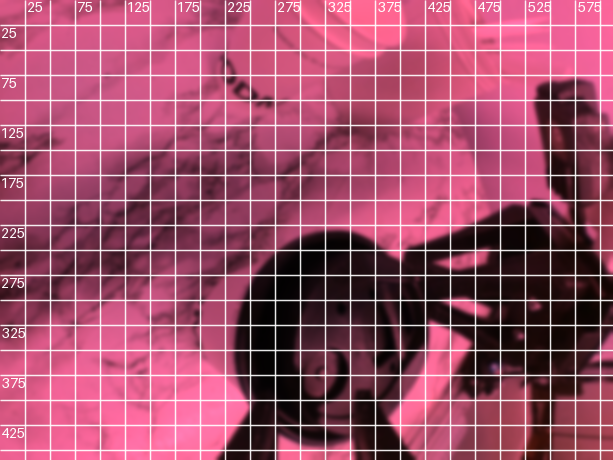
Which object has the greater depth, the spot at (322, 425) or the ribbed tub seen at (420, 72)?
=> ribbed tub seen at (420, 72)
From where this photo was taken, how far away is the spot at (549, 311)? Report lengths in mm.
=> 121
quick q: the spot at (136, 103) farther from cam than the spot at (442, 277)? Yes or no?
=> yes
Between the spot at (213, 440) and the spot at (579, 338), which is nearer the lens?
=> spot at (579, 338)
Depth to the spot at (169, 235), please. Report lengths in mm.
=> 190
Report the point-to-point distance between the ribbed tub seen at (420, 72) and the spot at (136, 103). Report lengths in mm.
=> 219
